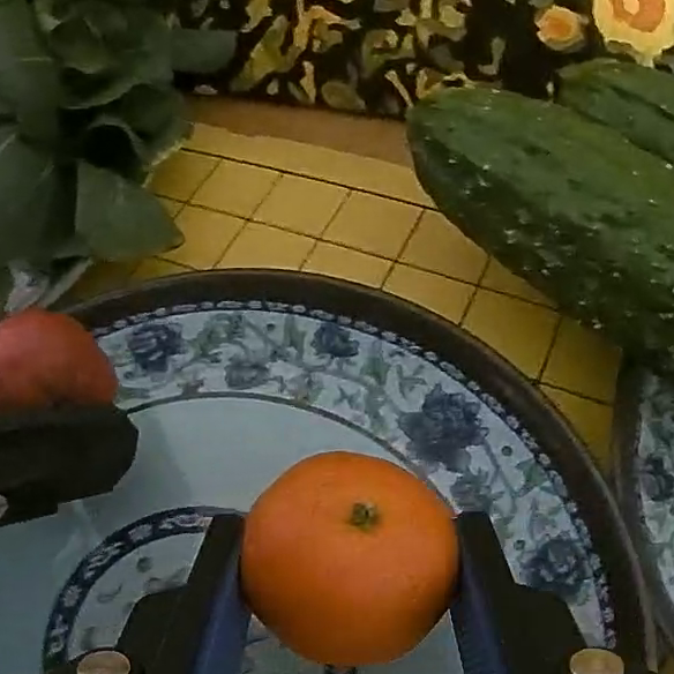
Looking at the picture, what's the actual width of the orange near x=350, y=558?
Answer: 0.033 meters.
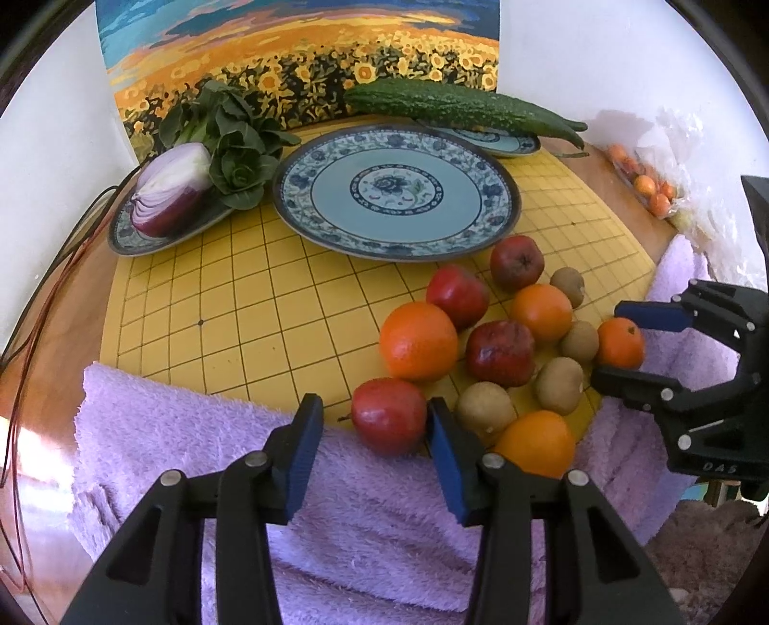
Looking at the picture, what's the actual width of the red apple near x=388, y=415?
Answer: 0.027 meters.
